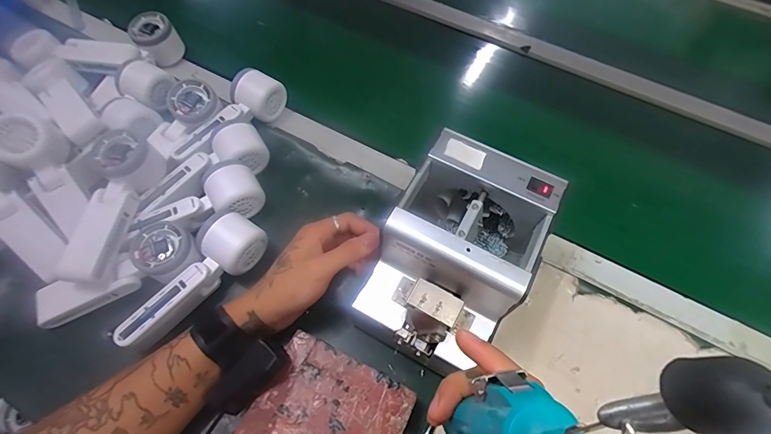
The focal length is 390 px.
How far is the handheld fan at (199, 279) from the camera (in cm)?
41.4
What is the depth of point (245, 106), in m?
0.485
